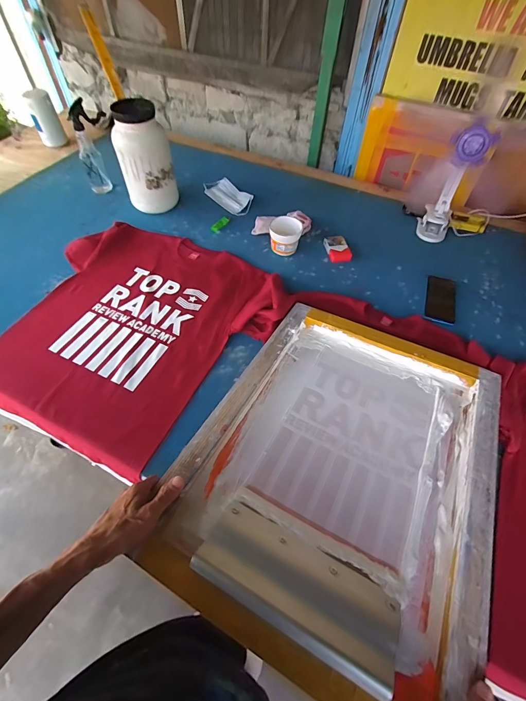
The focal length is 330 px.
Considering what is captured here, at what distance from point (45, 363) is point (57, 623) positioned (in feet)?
3.334

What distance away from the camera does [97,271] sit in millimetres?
890

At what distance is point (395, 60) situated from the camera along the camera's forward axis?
1047mm

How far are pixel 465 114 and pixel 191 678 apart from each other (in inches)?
57.77

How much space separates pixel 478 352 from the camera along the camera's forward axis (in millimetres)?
752

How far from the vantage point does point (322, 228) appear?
1049mm

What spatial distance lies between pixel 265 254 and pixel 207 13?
3.597 feet

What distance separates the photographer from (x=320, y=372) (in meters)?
0.697

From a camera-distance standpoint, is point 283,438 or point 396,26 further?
point 396,26

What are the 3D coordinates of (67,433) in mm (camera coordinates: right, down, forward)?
(-384, 163, 641)

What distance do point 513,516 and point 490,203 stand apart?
1.063 m

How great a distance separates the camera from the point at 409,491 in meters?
0.533

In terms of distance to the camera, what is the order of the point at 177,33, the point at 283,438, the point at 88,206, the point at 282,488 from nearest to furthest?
the point at 282,488
the point at 283,438
the point at 88,206
the point at 177,33

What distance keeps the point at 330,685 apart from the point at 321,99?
5.032ft

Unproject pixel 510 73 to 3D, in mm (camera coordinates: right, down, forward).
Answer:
(726, -811, 958)

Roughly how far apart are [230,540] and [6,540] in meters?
1.401

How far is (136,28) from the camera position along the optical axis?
144.5 cm

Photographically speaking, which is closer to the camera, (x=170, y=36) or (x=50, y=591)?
(x=50, y=591)

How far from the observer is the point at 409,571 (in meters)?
0.454

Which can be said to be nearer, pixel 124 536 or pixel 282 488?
pixel 124 536

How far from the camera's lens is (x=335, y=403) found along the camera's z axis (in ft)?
2.127

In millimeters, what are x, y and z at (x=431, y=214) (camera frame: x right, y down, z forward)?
(530, -426, 1028)

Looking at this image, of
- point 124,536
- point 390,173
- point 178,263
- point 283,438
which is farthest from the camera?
point 390,173
